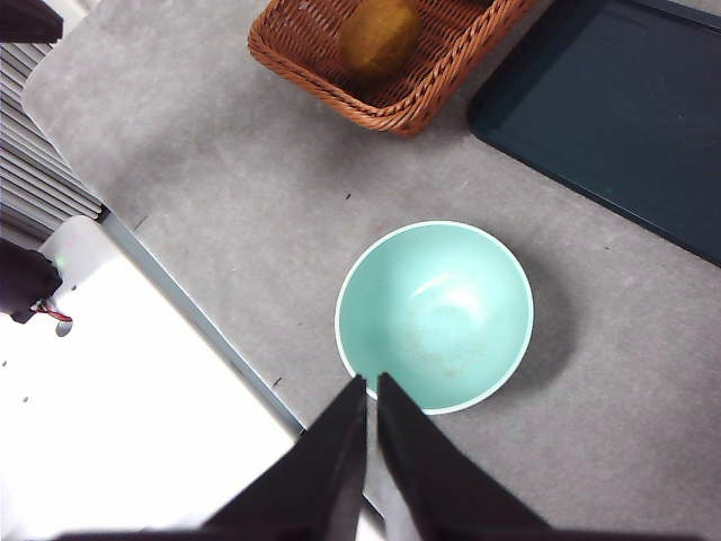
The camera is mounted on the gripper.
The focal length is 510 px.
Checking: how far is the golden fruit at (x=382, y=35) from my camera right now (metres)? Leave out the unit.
0.398
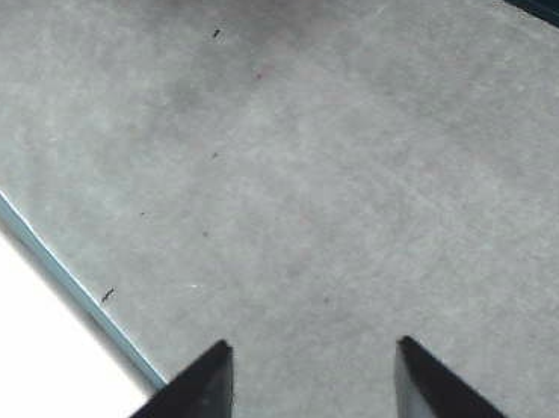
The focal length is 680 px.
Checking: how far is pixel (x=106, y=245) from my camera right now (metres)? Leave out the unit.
0.366
